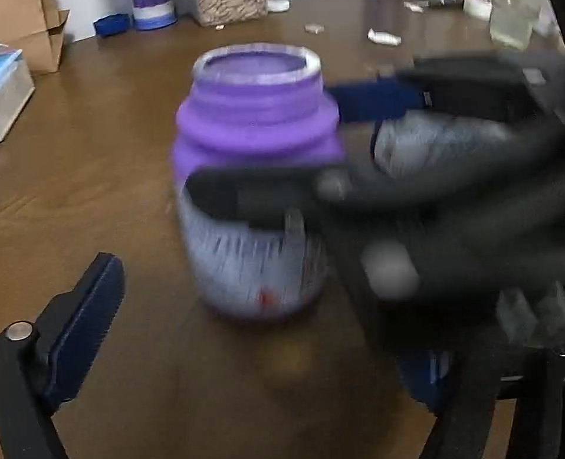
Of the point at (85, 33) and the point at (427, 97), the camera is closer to the point at (427, 97).
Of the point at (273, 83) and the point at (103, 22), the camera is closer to the point at (273, 83).
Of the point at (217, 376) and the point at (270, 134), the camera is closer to the point at (270, 134).
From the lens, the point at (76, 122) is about 10.3 in away.
